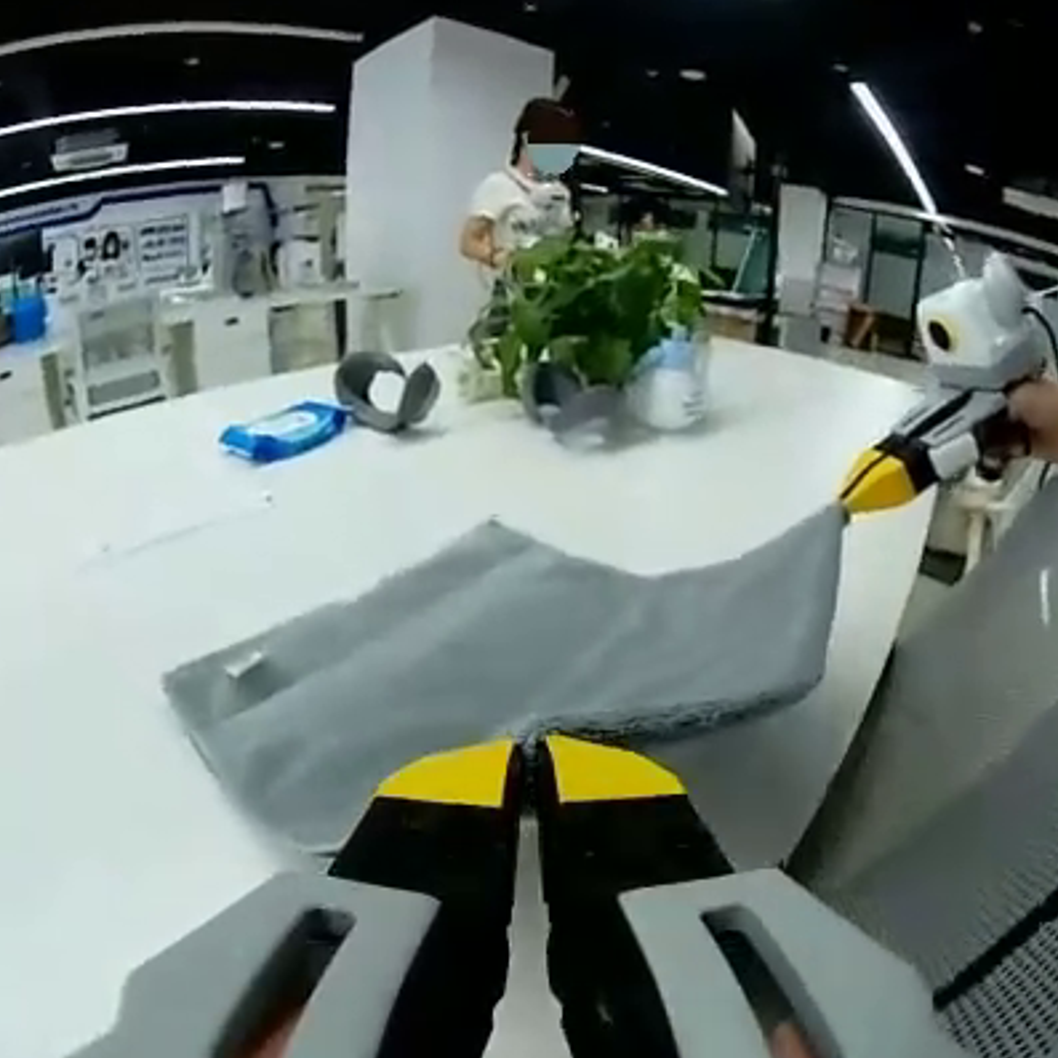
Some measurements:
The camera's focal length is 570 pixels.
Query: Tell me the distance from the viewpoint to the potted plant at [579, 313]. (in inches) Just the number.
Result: 31.8
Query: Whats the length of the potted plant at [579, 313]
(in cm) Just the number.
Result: 39.4
